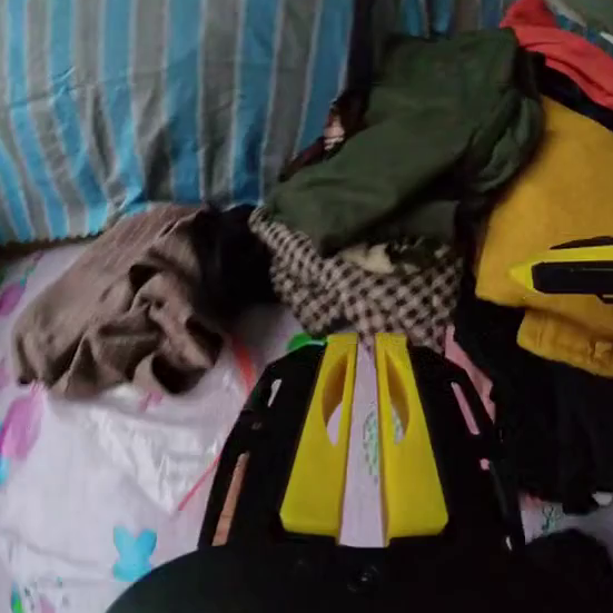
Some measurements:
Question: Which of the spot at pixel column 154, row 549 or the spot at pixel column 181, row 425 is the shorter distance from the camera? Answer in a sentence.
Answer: That would be the spot at pixel column 154, row 549.

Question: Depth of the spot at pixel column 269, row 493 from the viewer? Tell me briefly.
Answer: Close to 6.4 cm.

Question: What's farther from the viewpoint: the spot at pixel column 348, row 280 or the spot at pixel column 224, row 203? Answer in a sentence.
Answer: That would be the spot at pixel column 224, row 203.

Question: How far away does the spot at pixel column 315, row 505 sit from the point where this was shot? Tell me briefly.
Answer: Close to 6.0 cm.

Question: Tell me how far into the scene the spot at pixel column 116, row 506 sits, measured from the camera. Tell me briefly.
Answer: About 30.2 cm.

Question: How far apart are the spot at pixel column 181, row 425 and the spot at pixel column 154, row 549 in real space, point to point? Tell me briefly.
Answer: About 15.9 cm apart.

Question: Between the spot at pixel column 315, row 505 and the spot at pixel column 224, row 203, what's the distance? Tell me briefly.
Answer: 71.7 cm or so.

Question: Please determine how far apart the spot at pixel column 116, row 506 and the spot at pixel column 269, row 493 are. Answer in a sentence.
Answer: I get 38.8 cm.

